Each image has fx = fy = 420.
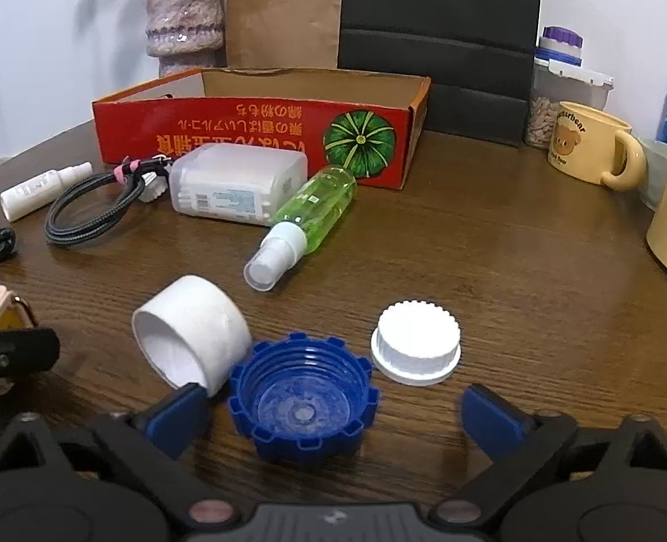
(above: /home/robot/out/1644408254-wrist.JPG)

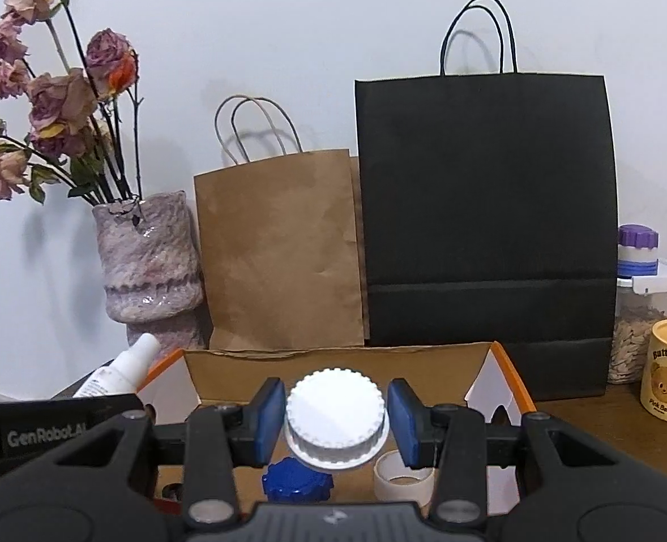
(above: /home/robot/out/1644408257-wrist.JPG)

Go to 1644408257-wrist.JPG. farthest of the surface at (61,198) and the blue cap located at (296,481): surface at (61,198)
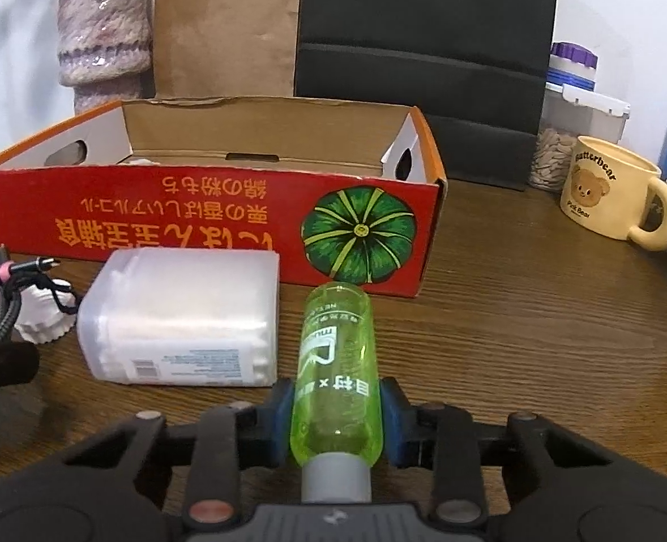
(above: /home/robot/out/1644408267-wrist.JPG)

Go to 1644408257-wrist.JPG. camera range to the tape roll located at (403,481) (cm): 27
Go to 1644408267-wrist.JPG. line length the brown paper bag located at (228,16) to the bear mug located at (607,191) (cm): 45
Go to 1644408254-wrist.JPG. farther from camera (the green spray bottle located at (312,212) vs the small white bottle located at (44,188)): small white bottle
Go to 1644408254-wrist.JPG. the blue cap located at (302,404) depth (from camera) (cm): 15
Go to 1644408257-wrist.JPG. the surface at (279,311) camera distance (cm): 48
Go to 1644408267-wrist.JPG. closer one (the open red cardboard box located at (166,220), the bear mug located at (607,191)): open red cardboard box
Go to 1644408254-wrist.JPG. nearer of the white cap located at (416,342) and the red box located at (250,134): white cap
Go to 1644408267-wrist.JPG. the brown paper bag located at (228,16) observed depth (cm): 42
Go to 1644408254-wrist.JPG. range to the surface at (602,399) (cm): 17
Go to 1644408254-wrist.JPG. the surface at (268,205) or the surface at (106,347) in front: surface at (106,347)
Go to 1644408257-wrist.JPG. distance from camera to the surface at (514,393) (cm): 29
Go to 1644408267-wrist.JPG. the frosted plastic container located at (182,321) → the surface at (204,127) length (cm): 33
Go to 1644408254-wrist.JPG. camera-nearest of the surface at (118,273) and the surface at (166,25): surface at (118,273)
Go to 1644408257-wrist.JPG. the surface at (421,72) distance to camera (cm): 46
